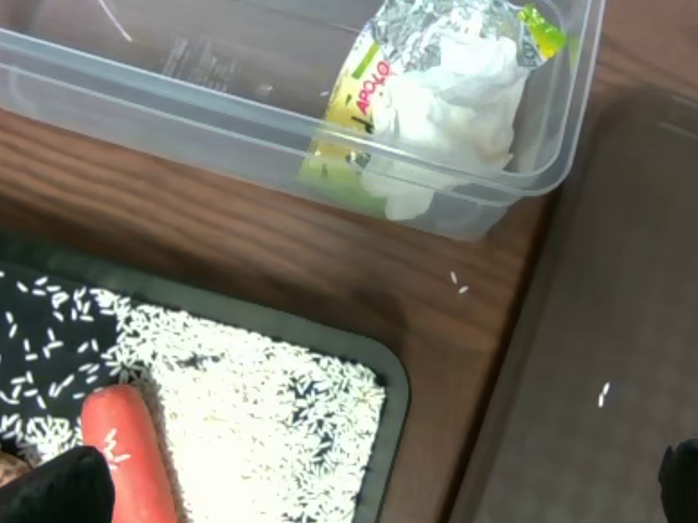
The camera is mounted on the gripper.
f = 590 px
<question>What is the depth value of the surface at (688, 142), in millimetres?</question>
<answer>343 millimetres</answer>
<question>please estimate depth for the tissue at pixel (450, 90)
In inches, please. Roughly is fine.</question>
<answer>11 inches</answer>
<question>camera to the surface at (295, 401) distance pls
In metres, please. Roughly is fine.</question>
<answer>0.29 metres</answer>
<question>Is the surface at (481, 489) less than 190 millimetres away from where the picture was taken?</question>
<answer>No</answer>
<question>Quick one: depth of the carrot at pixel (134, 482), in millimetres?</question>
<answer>258 millimetres</answer>
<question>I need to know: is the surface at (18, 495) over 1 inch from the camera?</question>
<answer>Yes</answer>
